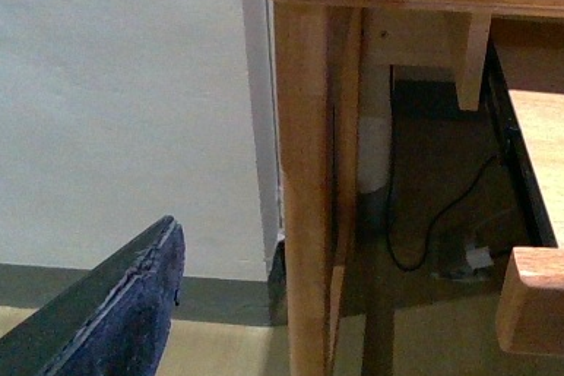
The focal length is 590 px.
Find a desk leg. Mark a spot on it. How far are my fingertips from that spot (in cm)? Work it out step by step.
Where the fingertips would meet: pixel (412, 244), depth ~ 10.2 cm
Desk leg: pixel (301, 25), depth ~ 39.3 cm
Ahead = object depth - fingertip depth = 39.3 - 10.2 = 29.1 cm
Right of the fingertips ~ -4.9 cm
Down from the fingertips ~ -8.5 cm
Distance = sqrt(ahead**2 + right**2 + down**2) = sqrt(29.1**2 + (-4.9)**2 + (-8.5)**2) = 30.7 cm
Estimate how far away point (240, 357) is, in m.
0.94
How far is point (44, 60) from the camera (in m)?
0.74
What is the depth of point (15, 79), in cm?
75.5
